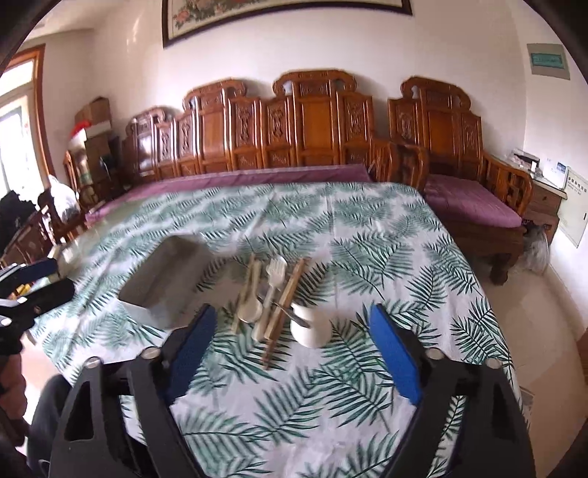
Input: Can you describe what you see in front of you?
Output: A table with a leaf-patterned cloth holds a grey tray, some utensils and a white cup, with carved wooden seating behind it and black and blue robot arms in the foreground.
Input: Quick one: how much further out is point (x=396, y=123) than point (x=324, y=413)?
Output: Around 917 millimetres deeper.
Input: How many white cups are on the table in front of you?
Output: Just one
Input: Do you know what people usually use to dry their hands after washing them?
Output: A towel
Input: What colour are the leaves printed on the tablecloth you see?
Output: The leaves are green.
